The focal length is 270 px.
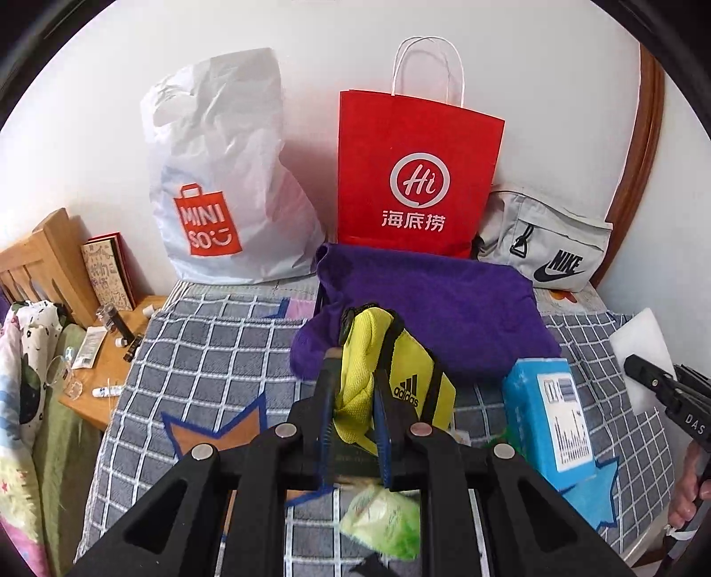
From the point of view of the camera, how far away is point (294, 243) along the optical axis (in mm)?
366

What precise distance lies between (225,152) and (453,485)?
318 mm

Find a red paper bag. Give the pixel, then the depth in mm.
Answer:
[417,173], 335 mm

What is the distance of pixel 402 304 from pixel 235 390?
0.825 feet

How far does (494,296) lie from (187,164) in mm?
472

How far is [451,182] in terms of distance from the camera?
341 mm

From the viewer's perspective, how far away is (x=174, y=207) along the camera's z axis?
28.2cm

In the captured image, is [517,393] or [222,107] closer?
[222,107]

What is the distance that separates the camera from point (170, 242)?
328mm

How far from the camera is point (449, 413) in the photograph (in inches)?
6.63

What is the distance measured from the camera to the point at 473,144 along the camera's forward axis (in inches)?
11.68

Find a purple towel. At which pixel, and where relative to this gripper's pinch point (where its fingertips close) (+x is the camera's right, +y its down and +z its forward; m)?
(444, 310), offset (0.136, -0.031, 0.253)

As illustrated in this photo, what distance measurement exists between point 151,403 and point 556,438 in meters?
0.451

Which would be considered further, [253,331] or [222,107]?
[253,331]

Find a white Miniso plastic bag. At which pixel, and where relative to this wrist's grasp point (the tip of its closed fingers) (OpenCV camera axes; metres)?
[226, 190], offset (-0.137, -0.165, 0.128)

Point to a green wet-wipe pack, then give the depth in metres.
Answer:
(384, 519), 0.178 metres

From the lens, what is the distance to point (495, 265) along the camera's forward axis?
42.5cm

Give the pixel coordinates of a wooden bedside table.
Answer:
[111,355]

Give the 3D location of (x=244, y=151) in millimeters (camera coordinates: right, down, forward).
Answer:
(-114, -168, 240)

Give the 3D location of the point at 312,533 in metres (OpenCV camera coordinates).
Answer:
(-0.035, 0.204, 0.184)

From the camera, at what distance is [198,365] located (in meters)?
0.300

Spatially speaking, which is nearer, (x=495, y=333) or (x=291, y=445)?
(x=291, y=445)

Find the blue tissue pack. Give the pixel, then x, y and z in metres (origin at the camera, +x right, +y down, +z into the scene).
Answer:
(549, 412), at (0.208, 0.110, 0.217)
